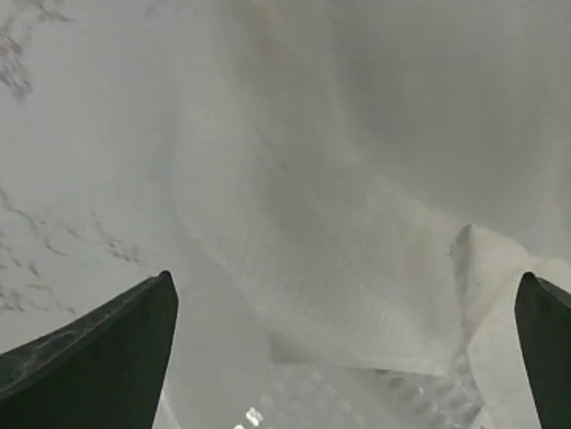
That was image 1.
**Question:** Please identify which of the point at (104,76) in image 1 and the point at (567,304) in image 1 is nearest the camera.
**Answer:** the point at (567,304) in image 1

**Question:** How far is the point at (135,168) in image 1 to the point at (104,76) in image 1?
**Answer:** 54 mm

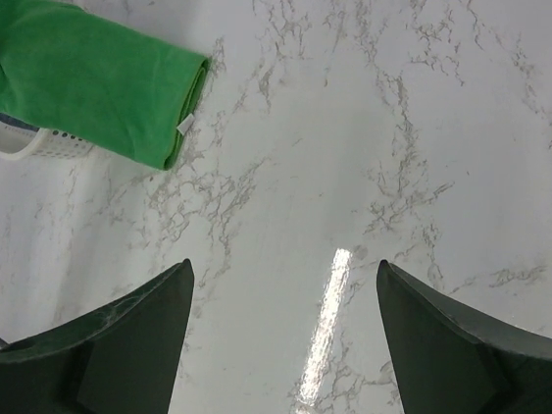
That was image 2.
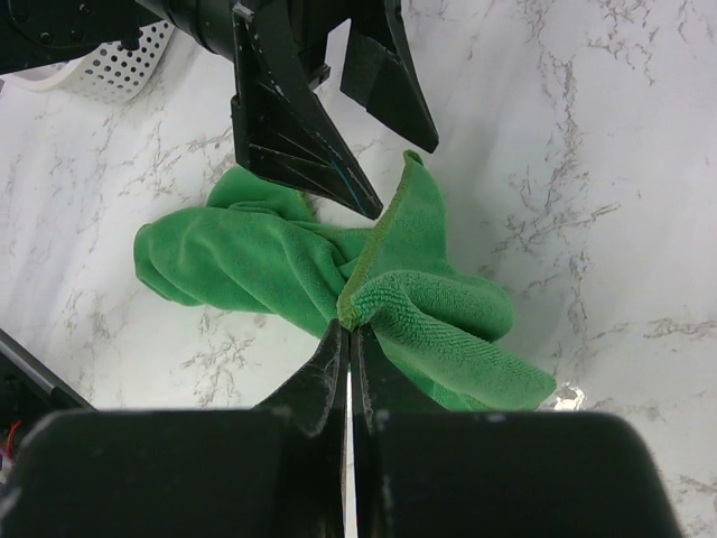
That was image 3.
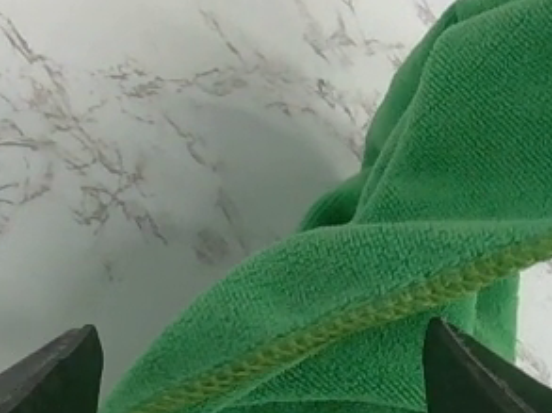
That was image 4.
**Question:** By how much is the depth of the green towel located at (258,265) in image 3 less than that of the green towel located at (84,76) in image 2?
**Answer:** 98 mm

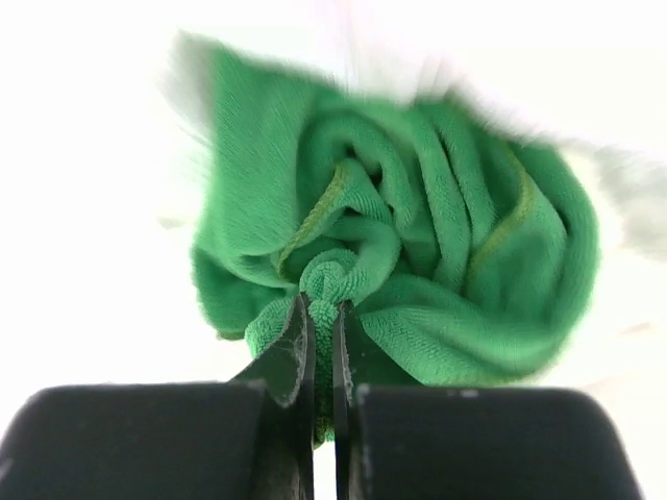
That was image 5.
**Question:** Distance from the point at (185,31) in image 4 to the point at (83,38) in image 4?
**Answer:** 42 mm

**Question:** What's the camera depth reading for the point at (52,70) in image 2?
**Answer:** 447 mm

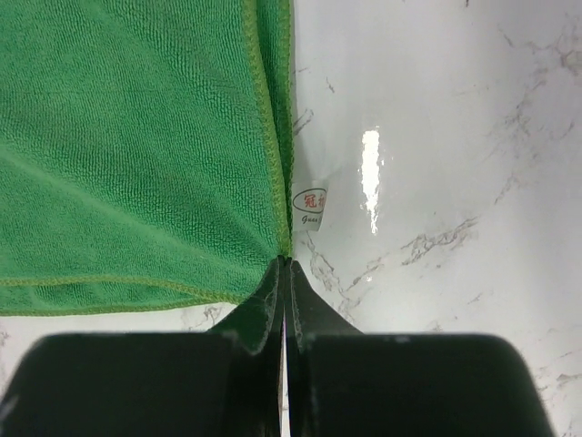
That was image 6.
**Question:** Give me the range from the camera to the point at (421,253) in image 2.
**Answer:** 317 mm

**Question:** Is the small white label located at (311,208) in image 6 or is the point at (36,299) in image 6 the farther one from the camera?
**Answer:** the point at (36,299) in image 6

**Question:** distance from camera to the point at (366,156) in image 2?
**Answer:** 354 mm

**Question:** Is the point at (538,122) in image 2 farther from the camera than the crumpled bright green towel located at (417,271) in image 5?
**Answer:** yes

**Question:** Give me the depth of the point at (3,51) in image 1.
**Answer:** 361 mm

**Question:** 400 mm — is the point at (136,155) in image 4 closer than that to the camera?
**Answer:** yes

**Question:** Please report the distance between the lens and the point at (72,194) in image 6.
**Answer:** 171 mm

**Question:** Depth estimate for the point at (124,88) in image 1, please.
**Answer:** 347 mm

